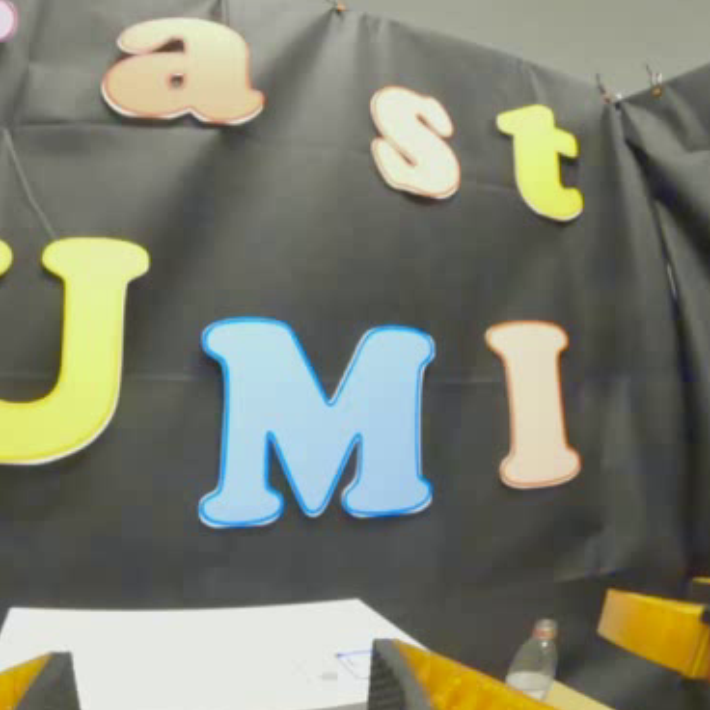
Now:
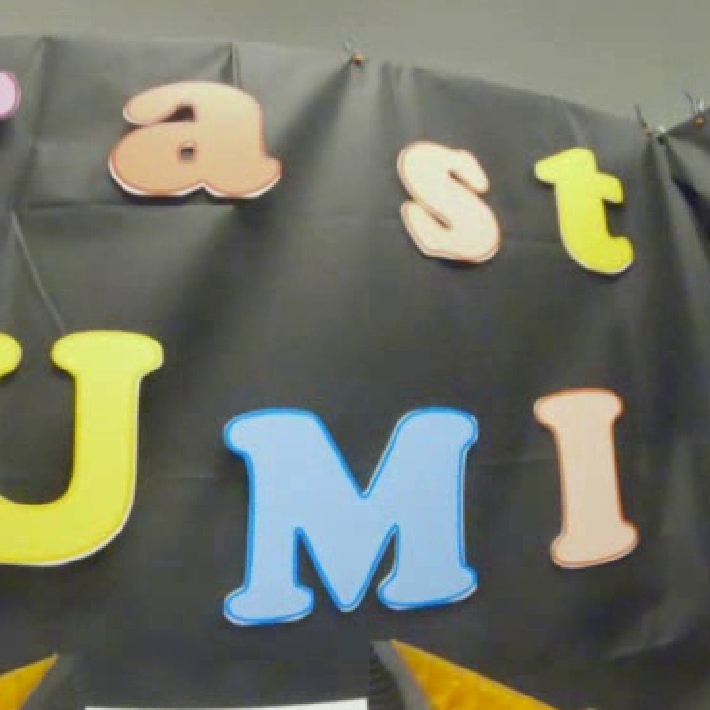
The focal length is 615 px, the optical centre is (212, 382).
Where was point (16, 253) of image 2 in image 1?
[7, 165]
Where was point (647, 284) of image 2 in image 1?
[595, 233]
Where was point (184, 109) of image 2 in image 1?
[174, 41]
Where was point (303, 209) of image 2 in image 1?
[281, 139]
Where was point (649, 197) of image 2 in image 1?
[602, 155]
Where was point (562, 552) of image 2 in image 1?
[511, 472]
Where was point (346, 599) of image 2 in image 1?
[312, 504]
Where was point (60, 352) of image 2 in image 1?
[50, 256]
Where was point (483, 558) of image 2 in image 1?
[438, 472]
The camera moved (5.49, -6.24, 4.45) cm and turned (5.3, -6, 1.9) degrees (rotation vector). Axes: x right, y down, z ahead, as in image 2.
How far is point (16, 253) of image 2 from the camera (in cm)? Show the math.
In image 1: (7, 165)
Lens distortion: too large to triangulate
Depth by eye: about 81.2 cm
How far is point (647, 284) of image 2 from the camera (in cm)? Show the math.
In image 1: (595, 233)
Lens distortion: too large to triangulate
Depth by eye: about 95.2 cm
